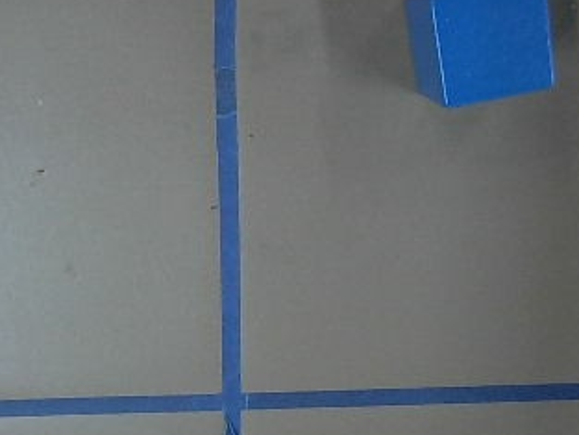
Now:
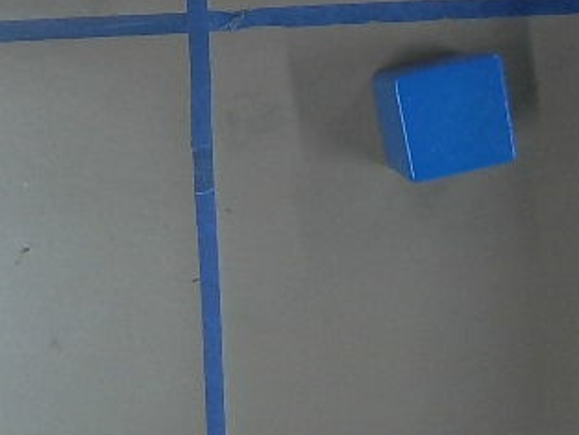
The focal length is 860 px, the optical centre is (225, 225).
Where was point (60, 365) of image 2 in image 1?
[74, 290]
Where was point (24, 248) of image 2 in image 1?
[40, 170]
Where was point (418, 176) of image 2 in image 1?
[452, 103]
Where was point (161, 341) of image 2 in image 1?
[178, 269]
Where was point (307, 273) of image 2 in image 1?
[330, 202]
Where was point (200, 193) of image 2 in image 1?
[222, 116]
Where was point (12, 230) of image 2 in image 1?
[26, 150]
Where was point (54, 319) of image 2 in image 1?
[69, 243]
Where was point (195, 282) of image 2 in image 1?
[214, 209]
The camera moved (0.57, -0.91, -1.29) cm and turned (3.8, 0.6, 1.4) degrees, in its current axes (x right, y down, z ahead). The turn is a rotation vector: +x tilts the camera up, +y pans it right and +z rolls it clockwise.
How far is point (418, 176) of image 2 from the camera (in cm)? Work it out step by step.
Same point in image 1: (452, 103)
Lens distortion: small
Corrected for the turn = (452, 103) rotated by (-3.8, -0.6, -1.4) degrees = (438, 156)
Parallax in x = 438 − 418 = 20 px
Pixels from centre = 438 − 225 = 213 px
Depth = (focal length × move right − pixels from centre × move ahead) ÷ parallax = (860 × 0.57 − 213 × (-1.29)) ÷ 20 = (490.2 − (-274.77)) ÷ 20 = 764.97 ÷ 20 = 38.2 cm
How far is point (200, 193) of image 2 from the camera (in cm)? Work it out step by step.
Same point in image 1: (222, 116)
Lens distortion: small
Corrected for the turn = (222, 116) rotated by (-3.8, -0.6, -1.4) degrees = (211, 174)
Parallax in y = 174 − 193 = -19 px
Pixels from centre = 174 − 225 = -51 px
Depth = (focal length × move down − pixels from centre × move ahead) ÷ parallax = (860 × (-0.91) − (-51) × (-1.29)) ÷ (-19) = (-782.6 − 65.79) ÷ (-19) = -848.39 ÷ (-19) = 44.7 cm
